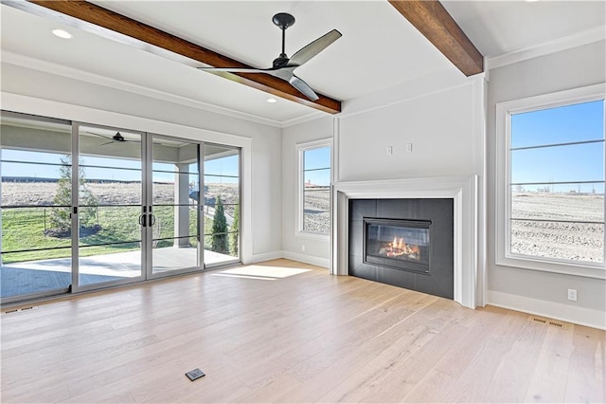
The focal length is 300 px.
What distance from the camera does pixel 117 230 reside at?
437 cm

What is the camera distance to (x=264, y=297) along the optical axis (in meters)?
3.88

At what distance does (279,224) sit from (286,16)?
433 centimetres

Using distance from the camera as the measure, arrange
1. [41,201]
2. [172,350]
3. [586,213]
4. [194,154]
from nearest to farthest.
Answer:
1. [172,350]
2. [586,213]
3. [41,201]
4. [194,154]

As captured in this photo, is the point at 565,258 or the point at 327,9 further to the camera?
the point at 565,258

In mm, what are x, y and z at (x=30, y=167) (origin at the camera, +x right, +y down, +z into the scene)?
(-3351, -425, 3732)

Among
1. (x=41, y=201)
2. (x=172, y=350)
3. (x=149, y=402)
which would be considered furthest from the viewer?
(x=41, y=201)

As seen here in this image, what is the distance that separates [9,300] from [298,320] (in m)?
3.41

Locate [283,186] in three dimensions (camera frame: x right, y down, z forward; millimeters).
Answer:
(-412, -332, 6441)

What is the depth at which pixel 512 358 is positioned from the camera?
240 cm

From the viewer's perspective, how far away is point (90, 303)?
3637 mm

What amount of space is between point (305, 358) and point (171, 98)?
13.9 ft

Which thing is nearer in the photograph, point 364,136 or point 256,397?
point 256,397

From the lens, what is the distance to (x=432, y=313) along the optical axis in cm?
334

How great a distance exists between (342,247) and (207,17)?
3645 mm

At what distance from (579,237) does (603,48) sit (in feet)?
6.12

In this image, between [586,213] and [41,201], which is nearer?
[586,213]

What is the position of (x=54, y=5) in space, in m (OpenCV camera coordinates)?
(-1.86, -1.47, 2.27)

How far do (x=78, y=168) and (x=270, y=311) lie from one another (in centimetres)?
317

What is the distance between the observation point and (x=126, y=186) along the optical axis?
4430 mm

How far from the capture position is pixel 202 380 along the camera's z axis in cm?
212

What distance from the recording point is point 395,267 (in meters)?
4.38

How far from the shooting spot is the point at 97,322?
3049 millimetres
